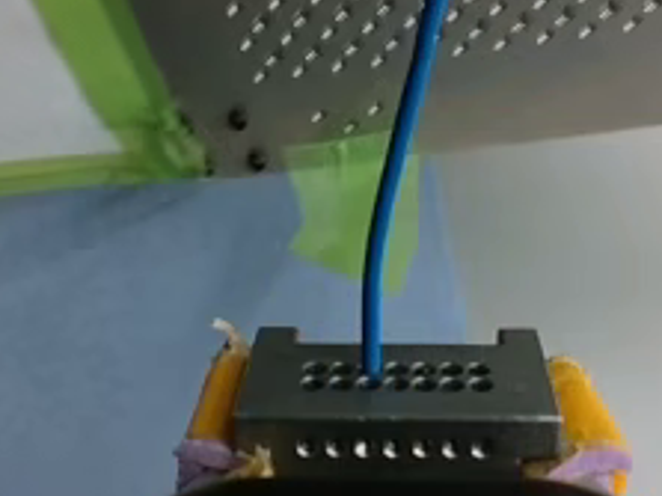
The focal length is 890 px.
Estimate depth: pixel (298, 167).
=> about 49.6 centimeters
Give the depth of pixel (218, 298) relative to the camera.
=> about 62.5 centimeters
What is the distance between the camera and pixel (155, 458)?
=> about 70.0 centimeters
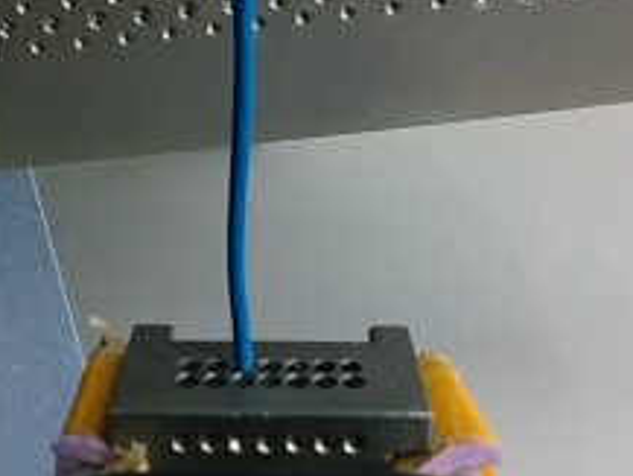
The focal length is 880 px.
Estimate depth: the perforated table @ (584, 7).
=> about 40.4 centimeters
Give the depth of pixel (13, 211) relative to the camera.
=> about 53.2 centimeters
What is the distance between the camera and pixel (103, 4)?
=> about 38.0 centimeters
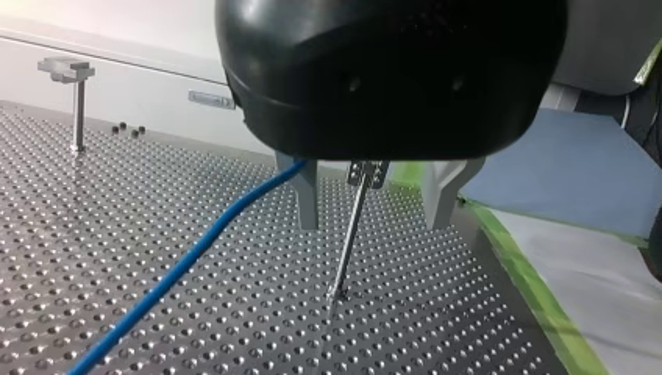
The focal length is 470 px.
Estimate depth: the clip @ (367, 174).
=> about 38.6 centimeters
Give the depth of the thin post @ (348, 241) relative to the camera.
=> about 40.9 centimeters
What is the distance between the camera and pixel (264, 277)?
=> about 42.5 centimeters
